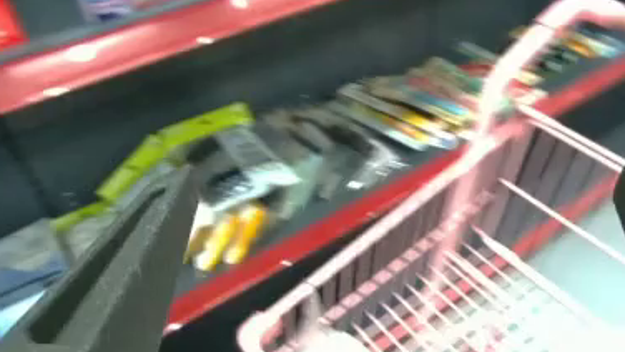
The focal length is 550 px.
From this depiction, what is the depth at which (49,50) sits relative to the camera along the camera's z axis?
57.8cm

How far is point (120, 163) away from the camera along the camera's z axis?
97.4cm

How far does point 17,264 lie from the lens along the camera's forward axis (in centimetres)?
89.5

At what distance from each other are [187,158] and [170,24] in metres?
0.34

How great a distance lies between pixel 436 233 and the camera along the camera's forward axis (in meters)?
0.74

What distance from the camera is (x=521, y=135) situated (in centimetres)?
73.4

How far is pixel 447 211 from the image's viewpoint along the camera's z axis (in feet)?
2.42

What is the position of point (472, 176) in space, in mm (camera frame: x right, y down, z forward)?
(215, 2, 722)

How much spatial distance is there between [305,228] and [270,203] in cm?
7.3

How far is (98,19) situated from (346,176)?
0.50 m

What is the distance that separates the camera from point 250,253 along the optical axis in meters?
0.91

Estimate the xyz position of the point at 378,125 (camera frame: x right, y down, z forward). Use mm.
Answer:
(130, -97, 1078)

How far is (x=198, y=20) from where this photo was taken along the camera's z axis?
25.10 inches
